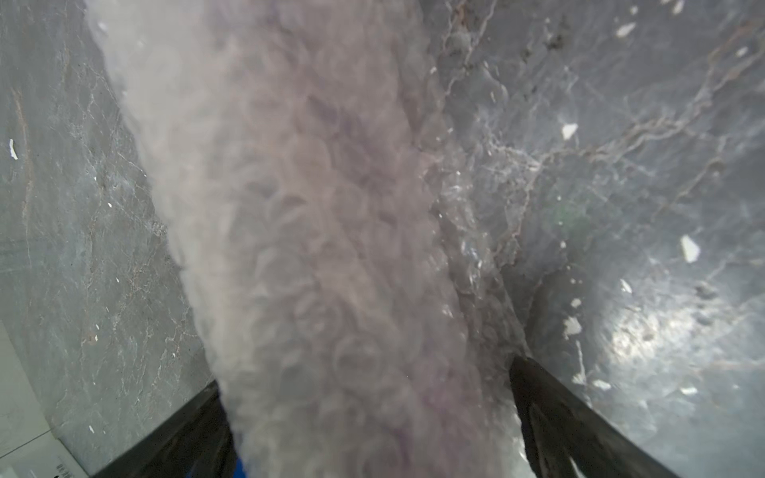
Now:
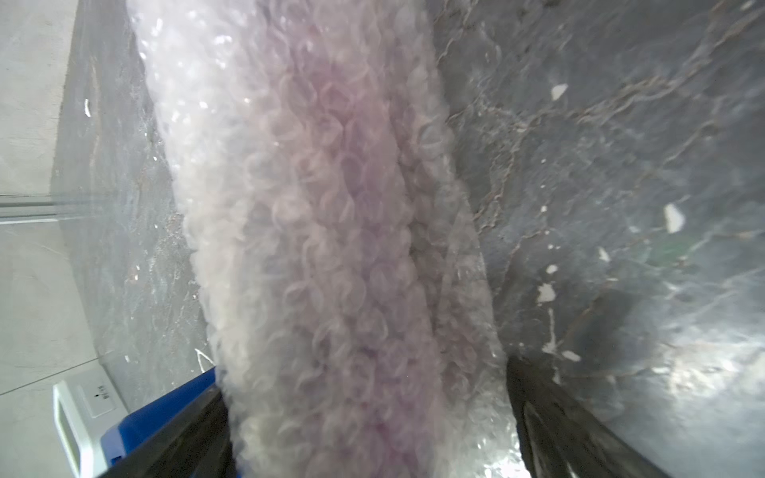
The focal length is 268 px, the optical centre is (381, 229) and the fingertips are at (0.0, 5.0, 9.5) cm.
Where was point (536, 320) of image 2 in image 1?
[564, 353]
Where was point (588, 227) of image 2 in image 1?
[609, 261]
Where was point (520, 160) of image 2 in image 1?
[536, 198]
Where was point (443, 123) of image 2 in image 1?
[452, 162]
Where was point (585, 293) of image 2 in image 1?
[610, 324]
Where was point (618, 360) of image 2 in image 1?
[648, 385]
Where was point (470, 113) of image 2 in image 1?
[479, 153]
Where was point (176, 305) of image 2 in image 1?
[151, 366]
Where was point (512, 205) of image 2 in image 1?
[531, 243]
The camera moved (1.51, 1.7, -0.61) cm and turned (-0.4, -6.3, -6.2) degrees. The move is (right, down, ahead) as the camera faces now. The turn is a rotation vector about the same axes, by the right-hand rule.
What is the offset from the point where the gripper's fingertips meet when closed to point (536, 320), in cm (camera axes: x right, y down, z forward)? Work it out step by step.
Match in image 1: (564, 353)
Lens distortion: small
With the camera's turn undone = (564, 353) rotated by (0.4, 6.3, 6.2) degrees = (594, 383)
Shift in y = 383 - 320 = 63 px
Pixels from centre = 383 - 229 = 154 px
Depth = (focal length * move down - pixels from centre * move ahead) / shift = (268 * 1.7 - 154 * (-0.61)) / 63 = (455.6 - (-93.94)) / 63 = 549.54 / 63 = 8.7 cm
Right of the camera ~ 5.1 cm
Down from the camera ~ 2.8 cm
From the fingertips = (right, down, depth) - fingertips = (5.1, 2.8, 8.7) - (0.0, 5.0, 9.5) = (5.1, -2.2, -0.8) cm
If I closed now, would that point be between the fingertips? no
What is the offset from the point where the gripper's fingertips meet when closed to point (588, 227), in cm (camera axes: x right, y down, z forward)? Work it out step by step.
Match in image 1: (609, 261)
Lens distortion: small
With the camera's turn undone = (609, 261) rotated by (0.4, 6.3, 6.2) degrees = (659, 291)
Shift in x = 659 - 588 = 71 px
Pixels from centre = 659 - 381 = 278 px
Depth = (focal length * move right - pixels from centre * move ahead) / shift = (268 * 1.51 - 278 * (-0.61)) / 71 = (404.68 - (-169.58)) / 71 = 574.26 / 71 = 8.1 cm
Right of the camera = (x - centre x) * depth / focal length = (588 - 381) * 8.1 / 268 = 6.3 cm
Down from the camera = (y - centre y) * depth / focal length = (227 - 229) * 8.1 / 268 = -0.1 cm
From the fingertips = (right, down, depth) - fingertips = (6.3, -0.1, 8.1) - (0.0, 5.0, 9.5) = (6.3, -5.1, -1.4) cm
If I closed now, would that point be between the fingertips? no
